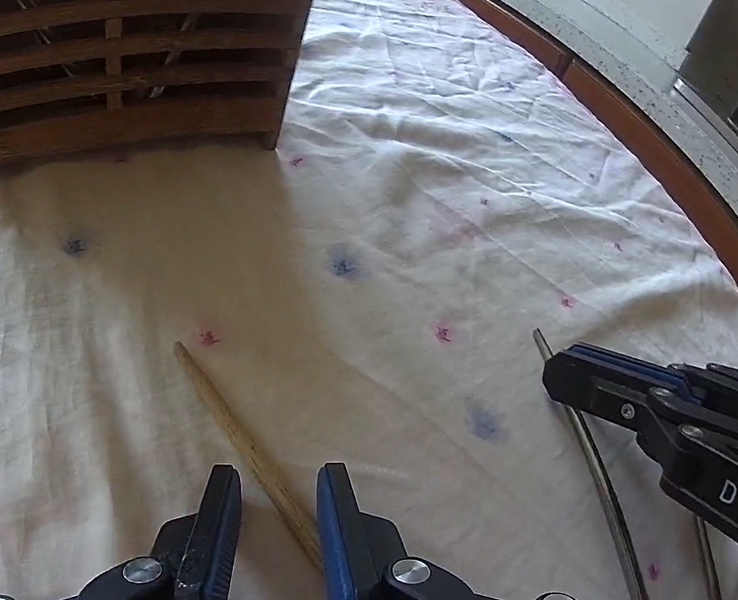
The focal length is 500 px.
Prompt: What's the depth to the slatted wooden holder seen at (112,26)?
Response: 134 mm

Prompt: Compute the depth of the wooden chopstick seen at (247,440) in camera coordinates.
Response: 129 mm

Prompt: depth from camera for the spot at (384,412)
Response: 150 mm

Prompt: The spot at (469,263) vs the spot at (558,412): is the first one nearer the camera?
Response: No

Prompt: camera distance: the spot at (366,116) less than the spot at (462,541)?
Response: No

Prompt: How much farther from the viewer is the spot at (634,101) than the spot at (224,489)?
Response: 316 mm

